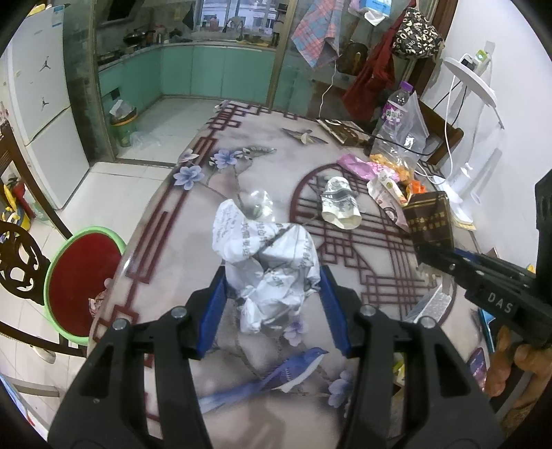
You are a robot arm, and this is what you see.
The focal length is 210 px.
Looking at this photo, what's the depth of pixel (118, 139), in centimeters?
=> Estimated at 140.7 centimeters.
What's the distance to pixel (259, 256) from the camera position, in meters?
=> The camera is 0.099 meters from pixel (259, 256).
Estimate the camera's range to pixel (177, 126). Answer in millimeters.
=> About 1793 millimeters.
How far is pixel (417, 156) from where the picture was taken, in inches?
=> Looks like 18.4 inches.
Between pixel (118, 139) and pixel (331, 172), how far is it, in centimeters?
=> I get 186.1 centimeters.
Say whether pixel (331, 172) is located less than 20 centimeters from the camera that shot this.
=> No
